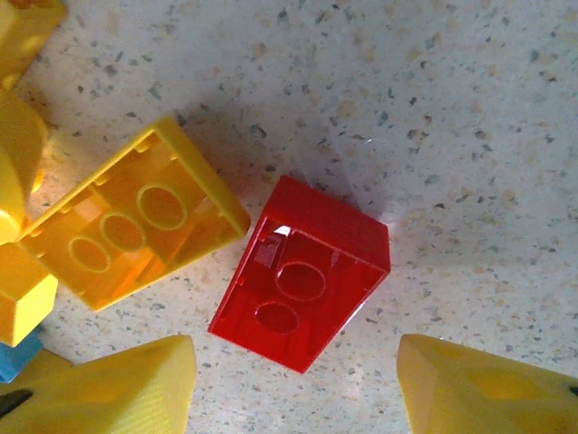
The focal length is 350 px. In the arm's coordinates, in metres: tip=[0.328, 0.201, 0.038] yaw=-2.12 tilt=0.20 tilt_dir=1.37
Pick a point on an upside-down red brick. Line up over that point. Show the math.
Upside-down red brick: at (302, 285)
Where the gripper would land: (299, 334)
Offset right in the picture ≈ 0.001 m
Offset up in the picture ≈ 0.017 m
Picture right, in the arm's axes = (cos(yaw), sin(yaw)) = (cos(-2.12), sin(-2.12)) = (-0.522, -0.853)
Picture up, in the arm's axes = (-sin(yaw), cos(yaw)) = (0.853, -0.522)
Move = offset right × picture right + offset up × picture up = 0.001 × (-0.522, -0.853) + 0.017 × (0.853, -0.522) = (0.014, -0.010) m
New position = tip + move = (0.328, 0.201) + (0.014, -0.010) = (0.342, 0.191) m
Length of the move = √(0.014² + (-0.010)²) = 0.017 m
Lined up before moving (within 0.02 m)? 0.017 < 0.02, so yes
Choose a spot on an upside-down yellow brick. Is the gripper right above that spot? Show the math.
Upside-down yellow brick: at (136, 227)
Where the gripper would land: (299, 334)
Offset right in the picture ≈ -0.043 m
Offset up in the picture ≈ 0.029 m
Picture right, in the arm's axes = (cos(yaw), sin(yaw)) = (cos(-2.12), sin(-2.12)) = (-0.522, -0.853)
Picture up, in the arm's axes = (-sin(yaw), cos(yaw)) = (0.853, -0.522)
Move = offset right × picture right + offset up × picture up = -0.043 × (-0.522, -0.853) + 0.029 × (0.853, -0.522) = (0.047, 0.022) m
New position = tip + move = (0.328, 0.201) + (0.047, 0.022) = (0.375, 0.223) m
Length of the move = √(0.047² + 0.022²) = 0.052 m
Lined up (within 0.02 m)? 0.052 ≥ 0.02, so no
